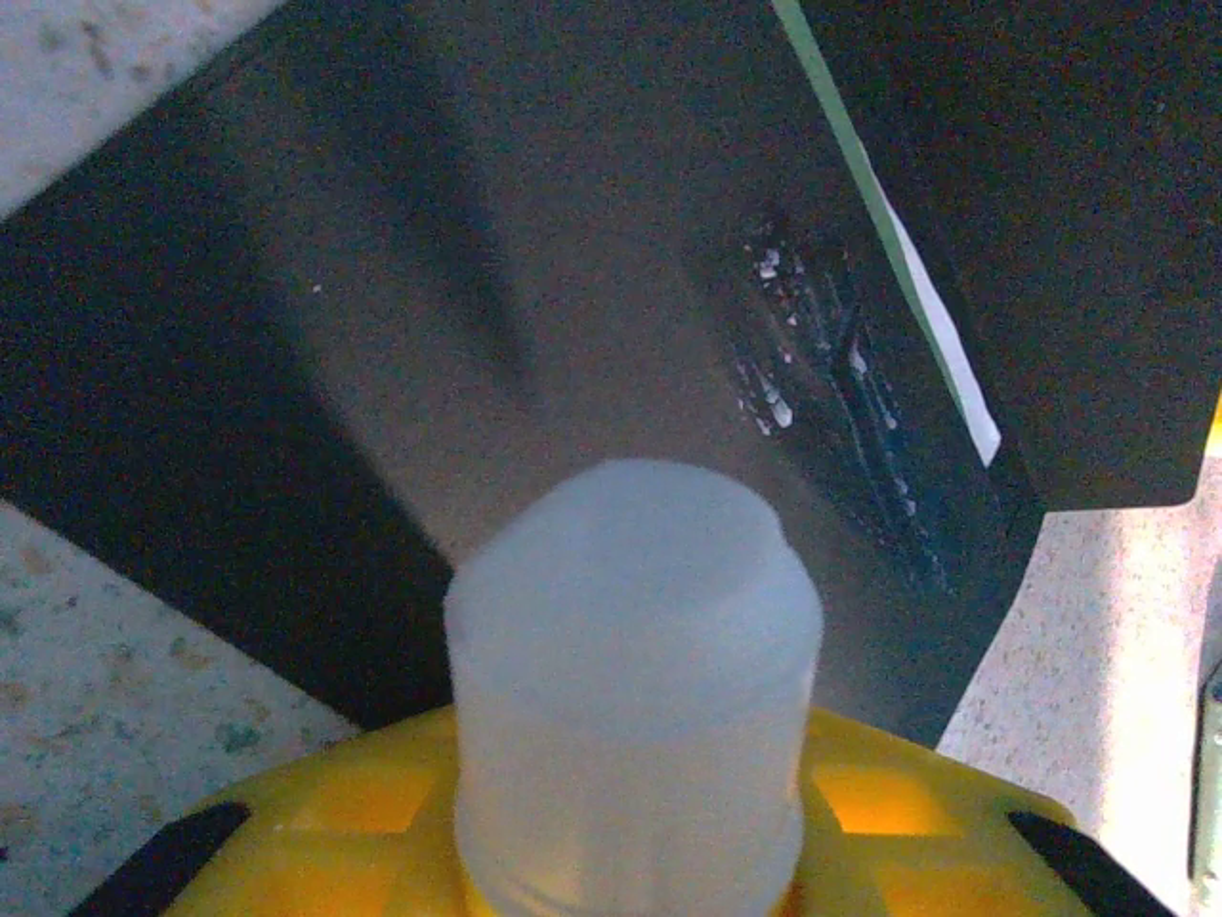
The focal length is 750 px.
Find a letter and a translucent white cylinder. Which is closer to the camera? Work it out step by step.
Letter: pixel (946, 335), depth ~ 15.1 cm
Translucent white cylinder: pixel (631, 669), depth ~ 4.1 cm
Comparison: 4.1 < 15.1
Closer: translucent white cylinder
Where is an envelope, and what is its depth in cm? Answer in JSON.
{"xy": [382, 287], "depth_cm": 7.9}
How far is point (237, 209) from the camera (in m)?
0.069
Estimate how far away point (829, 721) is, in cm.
8.0
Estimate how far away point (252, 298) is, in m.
0.071
